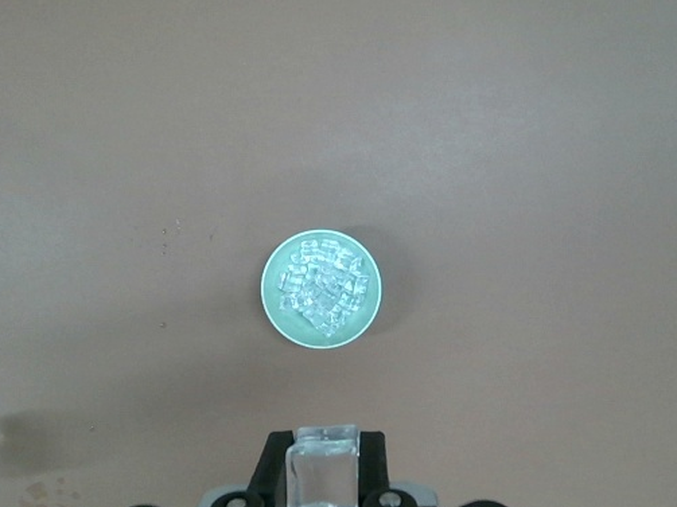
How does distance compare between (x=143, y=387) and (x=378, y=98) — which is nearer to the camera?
(x=378, y=98)

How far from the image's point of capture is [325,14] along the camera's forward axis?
1.987ft

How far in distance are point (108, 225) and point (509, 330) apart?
501 mm

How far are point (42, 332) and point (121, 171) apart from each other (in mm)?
225

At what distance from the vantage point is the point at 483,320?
0.624 meters

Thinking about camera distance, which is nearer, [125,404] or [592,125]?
[592,125]

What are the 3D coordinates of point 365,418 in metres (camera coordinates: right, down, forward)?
(0.034, 0.206, 0.641)

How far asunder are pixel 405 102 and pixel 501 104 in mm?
111

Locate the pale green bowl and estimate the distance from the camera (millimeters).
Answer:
(272,304), 600 millimeters

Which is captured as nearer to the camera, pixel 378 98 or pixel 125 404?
pixel 378 98

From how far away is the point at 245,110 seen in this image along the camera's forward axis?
0.619 meters

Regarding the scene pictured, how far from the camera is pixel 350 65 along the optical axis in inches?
23.97

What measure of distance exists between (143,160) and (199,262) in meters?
0.137

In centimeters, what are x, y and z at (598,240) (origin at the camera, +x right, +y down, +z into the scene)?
(31.1, -1.6, 61.1)

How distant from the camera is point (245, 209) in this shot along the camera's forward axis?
628mm

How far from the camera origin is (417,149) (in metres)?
0.613

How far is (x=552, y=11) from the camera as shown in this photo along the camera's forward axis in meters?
0.593

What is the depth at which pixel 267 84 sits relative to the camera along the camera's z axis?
24.21 inches
